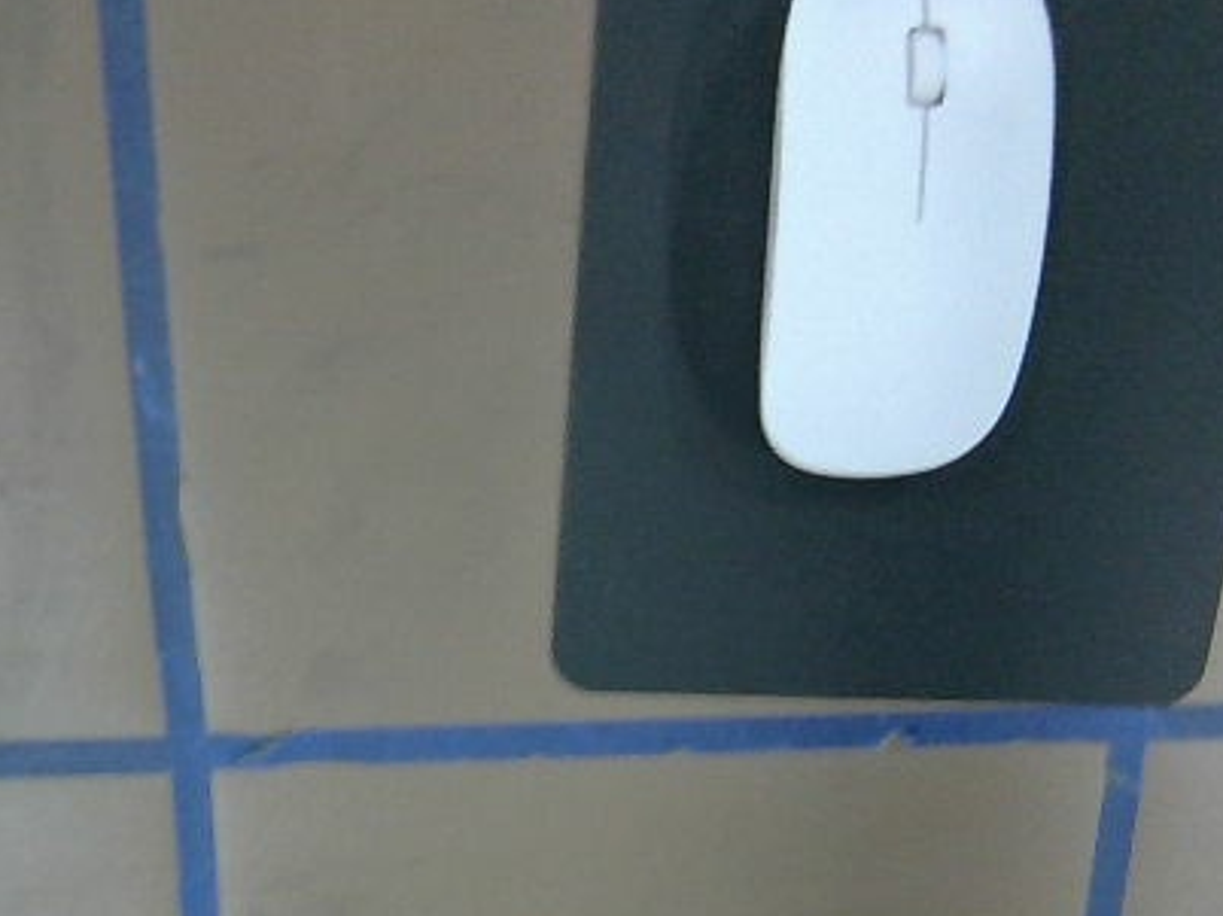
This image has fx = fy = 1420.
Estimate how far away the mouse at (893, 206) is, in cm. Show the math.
True size ~ 5.9 cm
Edge pixels: (772, 199), (1048, 216)
Size in the image = sqrt((1048 - 772)**2 + (216 - 199)**2) = 277 px
Distance from the camera = focal length * true size / size in the image = 1420 * 5.9 / 277 = 30.2 cm
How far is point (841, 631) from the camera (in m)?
0.345
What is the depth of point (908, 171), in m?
0.290
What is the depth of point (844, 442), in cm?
31.5
